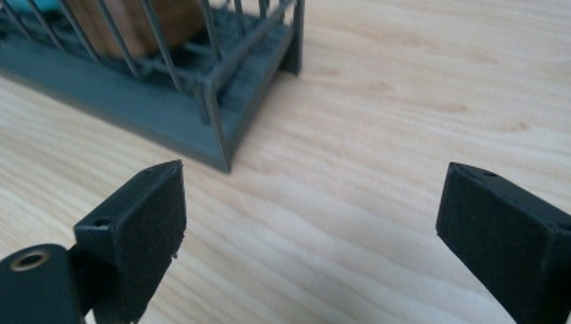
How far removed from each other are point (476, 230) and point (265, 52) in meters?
0.143

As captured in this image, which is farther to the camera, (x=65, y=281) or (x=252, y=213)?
(x=252, y=213)

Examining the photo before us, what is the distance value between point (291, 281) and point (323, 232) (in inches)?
1.09

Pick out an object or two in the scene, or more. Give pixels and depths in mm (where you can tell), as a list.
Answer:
- rack [191,100]
- brownish cup [136,16]: 148 mm

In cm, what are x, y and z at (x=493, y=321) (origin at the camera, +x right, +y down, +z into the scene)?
(8.3, 6.4, 12.5)

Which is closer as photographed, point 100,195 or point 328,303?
point 328,303

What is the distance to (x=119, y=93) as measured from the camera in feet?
0.615

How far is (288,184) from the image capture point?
167 millimetres

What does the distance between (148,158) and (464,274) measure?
171mm

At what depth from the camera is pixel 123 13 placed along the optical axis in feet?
0.478

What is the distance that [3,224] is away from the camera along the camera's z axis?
15.7cm

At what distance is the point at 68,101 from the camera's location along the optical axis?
0.204 meters

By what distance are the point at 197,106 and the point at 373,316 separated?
0.134 metres

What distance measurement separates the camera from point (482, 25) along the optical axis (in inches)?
9.85

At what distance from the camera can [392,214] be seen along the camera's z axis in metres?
0.155

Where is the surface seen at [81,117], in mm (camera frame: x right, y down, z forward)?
(-134, -29, 202)

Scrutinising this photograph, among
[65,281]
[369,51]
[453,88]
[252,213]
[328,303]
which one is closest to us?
[65,281]

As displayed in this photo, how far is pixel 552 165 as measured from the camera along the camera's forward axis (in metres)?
0.169
